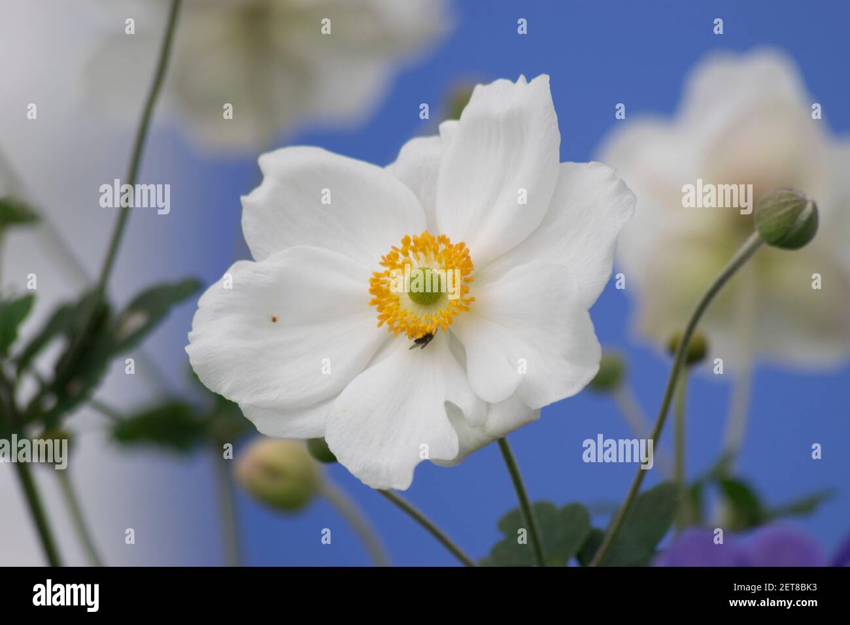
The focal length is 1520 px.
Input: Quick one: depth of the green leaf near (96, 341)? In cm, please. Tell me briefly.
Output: From the viewpoint of this photo, the green leaf near (96, 341) is 32.2 cm away.
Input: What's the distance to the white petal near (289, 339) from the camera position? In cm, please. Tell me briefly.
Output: The camera is separated from the white petal near (289, 339) by 25.8 cm.
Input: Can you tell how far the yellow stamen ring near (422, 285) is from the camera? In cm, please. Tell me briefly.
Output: The yellow stamen ring near (422, 285) appears at a camera distance of 25.6 cm.
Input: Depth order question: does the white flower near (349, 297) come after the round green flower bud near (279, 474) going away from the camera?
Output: No.
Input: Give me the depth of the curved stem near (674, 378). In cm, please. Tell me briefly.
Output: Relative to the camera, the curved stem near (674, 378) sits at a depth of 24.6 cm.
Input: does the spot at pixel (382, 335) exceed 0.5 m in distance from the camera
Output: No.
